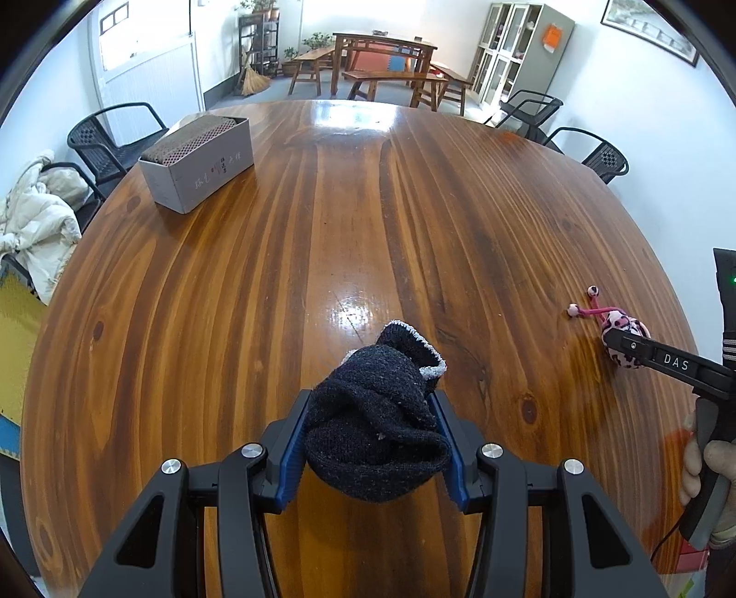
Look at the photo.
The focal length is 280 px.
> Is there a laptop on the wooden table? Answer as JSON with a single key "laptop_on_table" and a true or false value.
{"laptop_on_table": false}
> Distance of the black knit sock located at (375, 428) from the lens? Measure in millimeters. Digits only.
83
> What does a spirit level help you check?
Whether a surface is level or plumb
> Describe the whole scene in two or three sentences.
A gripper holds a dark, bunched-up knit item over a large, shiny wooden table. An open grey box sits at the far left of the table, and at the right a gloved hand works a second gripper by a small pink, white and black spotted object. Behind the table are black chairs, a wooden table with benches, a cabinet and some plants.
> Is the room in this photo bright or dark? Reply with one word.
Bright
